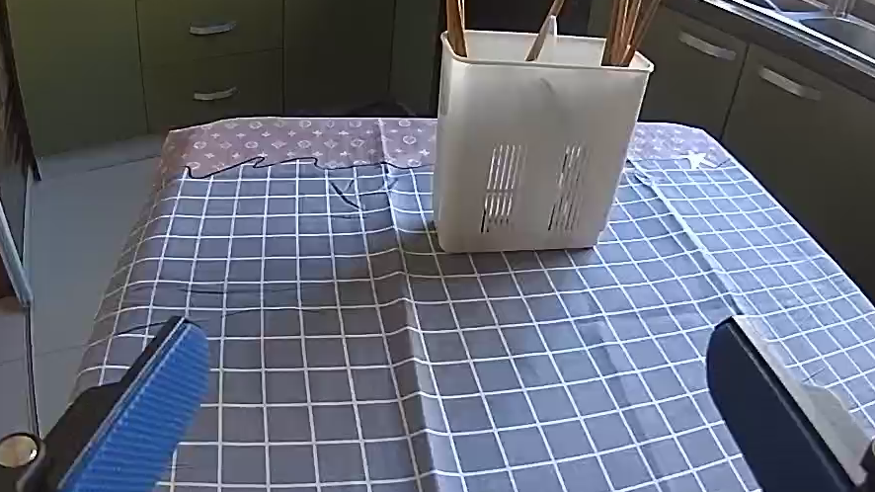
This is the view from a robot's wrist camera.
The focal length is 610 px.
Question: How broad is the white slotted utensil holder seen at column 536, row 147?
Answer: 13.9 cm.

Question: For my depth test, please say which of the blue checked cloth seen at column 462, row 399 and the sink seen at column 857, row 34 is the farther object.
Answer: The sink.

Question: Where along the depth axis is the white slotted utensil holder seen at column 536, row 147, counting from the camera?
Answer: 42.3 cm.

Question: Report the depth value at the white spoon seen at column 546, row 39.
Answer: 44.2 cm.

